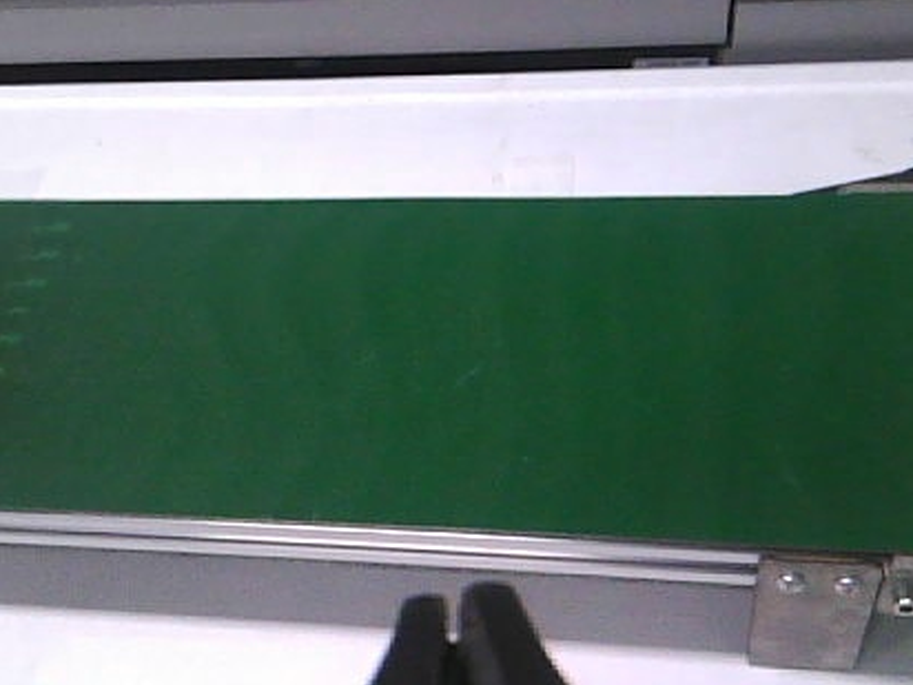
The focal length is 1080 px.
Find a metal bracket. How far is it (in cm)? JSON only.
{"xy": [814, 604], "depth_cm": 31.2}
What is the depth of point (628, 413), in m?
0.34
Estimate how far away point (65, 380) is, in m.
0.37
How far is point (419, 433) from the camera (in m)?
0.34
